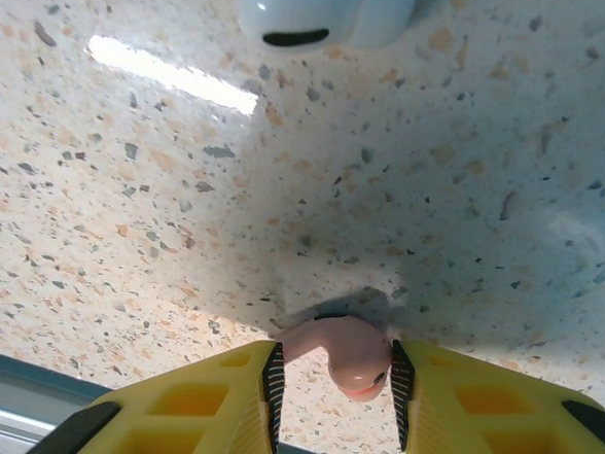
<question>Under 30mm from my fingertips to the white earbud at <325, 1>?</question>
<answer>No</answer>
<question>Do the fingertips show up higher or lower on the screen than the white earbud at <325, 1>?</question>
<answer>Lower</answer>
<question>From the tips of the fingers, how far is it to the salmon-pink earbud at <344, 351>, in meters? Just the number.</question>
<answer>0.006</answer>
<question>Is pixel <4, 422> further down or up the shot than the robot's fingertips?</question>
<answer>Down</answer>
